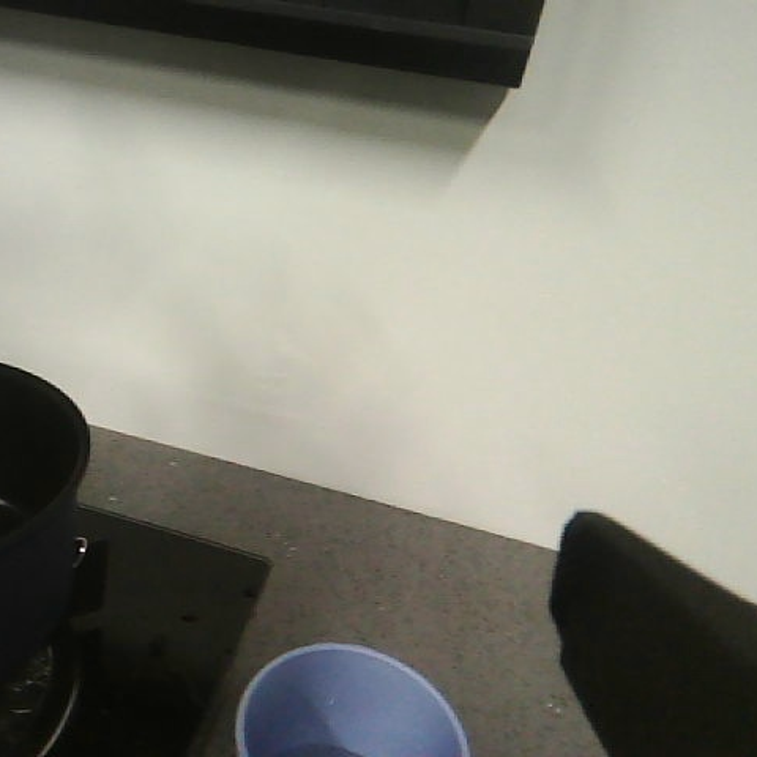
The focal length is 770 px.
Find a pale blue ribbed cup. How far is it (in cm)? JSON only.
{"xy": [327, 701], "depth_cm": 31.5}
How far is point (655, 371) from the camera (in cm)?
49.9
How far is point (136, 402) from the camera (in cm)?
61.0
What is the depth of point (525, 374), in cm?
52.0
